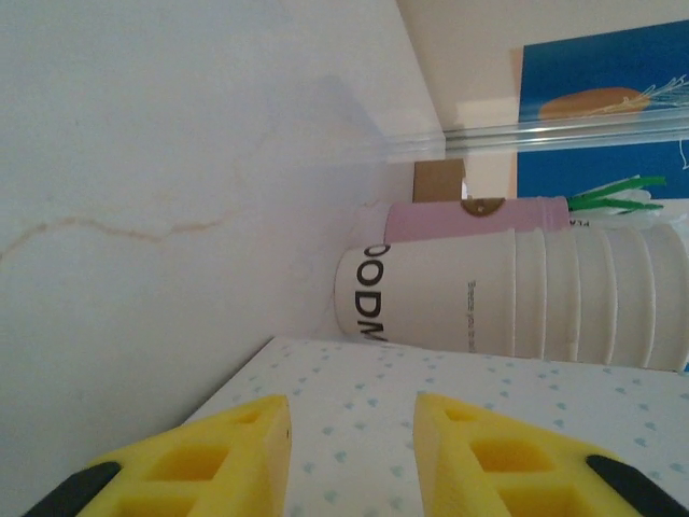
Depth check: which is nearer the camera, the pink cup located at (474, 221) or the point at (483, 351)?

The nearer one is the point at (483, 351).

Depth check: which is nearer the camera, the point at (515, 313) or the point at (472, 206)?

The nearer one is the point at (515, 313).

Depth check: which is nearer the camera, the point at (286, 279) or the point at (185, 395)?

The nearer one is the point at (185, 395).

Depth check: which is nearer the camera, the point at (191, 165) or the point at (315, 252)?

The nearer one is the point at (191, 165).

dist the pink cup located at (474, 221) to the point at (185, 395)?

Estimated: 11.5in.

